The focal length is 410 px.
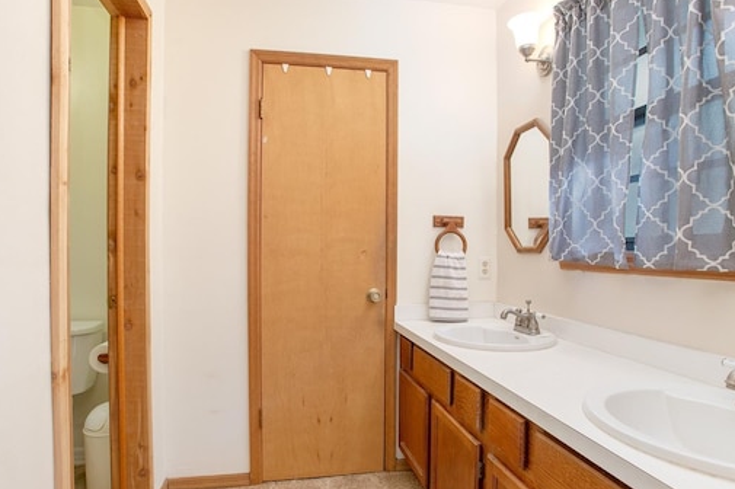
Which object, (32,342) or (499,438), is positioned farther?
(499,438)

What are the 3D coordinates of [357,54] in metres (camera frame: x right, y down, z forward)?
(-0.05, -0.96, 2.12)

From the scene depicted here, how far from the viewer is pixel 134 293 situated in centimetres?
165

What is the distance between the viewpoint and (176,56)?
1.96 m

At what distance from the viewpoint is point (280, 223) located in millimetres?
2032

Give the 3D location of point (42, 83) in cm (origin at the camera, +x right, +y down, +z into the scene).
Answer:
(-71, -35, 90)

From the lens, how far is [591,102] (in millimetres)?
1511

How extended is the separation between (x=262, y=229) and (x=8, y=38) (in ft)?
4.21

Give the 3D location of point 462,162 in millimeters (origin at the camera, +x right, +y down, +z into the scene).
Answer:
(508, -438, 2226)

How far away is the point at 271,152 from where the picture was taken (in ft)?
6.66

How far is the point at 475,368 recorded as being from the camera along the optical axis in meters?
1.30

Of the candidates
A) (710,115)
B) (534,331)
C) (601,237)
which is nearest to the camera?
(710,115)

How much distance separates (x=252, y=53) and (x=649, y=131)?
1706 millimetres

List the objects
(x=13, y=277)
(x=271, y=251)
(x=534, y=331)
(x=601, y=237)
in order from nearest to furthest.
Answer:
(x=13, y=277) < (x=601, y=237) < (x=534, y=331) < (x=271, y=251)

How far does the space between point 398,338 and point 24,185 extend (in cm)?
167

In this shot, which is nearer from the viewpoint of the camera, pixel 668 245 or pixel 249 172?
pixel 668 245

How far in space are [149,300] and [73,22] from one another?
5.24ft

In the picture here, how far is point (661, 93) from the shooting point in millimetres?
1205

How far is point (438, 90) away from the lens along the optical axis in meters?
2.21

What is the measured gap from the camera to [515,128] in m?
2.08

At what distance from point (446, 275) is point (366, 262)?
1.35 ft

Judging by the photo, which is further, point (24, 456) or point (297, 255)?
point (297, 255)

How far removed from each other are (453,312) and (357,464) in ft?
3.07
